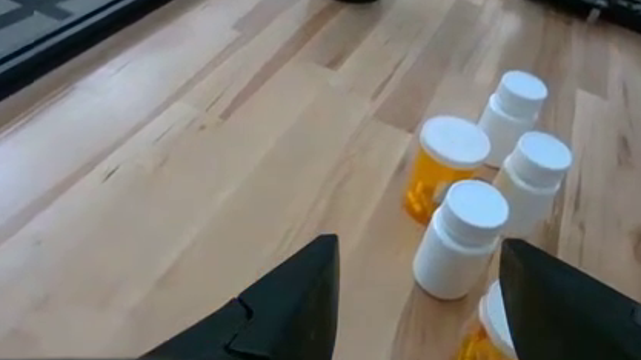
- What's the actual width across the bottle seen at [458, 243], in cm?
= 3.9
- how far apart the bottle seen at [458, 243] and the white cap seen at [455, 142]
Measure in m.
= 0.073
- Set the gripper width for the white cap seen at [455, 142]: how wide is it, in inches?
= 1.8
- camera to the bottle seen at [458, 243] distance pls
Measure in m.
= 0.278
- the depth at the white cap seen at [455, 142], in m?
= 0.319
